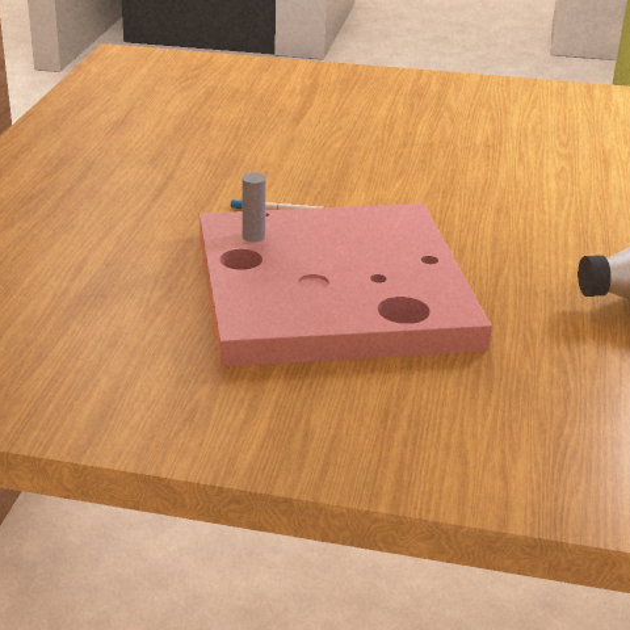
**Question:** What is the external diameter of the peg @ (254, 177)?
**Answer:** roughly 1.9 cm

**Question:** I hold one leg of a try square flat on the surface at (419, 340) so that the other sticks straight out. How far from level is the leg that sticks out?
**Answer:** roughly 0°

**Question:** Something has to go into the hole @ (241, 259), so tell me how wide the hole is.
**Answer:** roughly 3.3 cm

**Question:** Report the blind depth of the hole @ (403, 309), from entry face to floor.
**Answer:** roughly 2.0 cm

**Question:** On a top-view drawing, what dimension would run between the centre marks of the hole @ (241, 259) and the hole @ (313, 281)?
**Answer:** roughly 6.4 cm

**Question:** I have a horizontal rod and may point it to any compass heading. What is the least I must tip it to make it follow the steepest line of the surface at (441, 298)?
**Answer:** roughly 0°

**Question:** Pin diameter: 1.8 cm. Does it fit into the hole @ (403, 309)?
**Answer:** yes

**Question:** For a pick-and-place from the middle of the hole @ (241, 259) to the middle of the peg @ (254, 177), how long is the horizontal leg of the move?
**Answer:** roughly 3.9 cm

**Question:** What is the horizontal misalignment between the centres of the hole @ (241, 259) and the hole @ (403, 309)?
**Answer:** roughly 13.8 cm

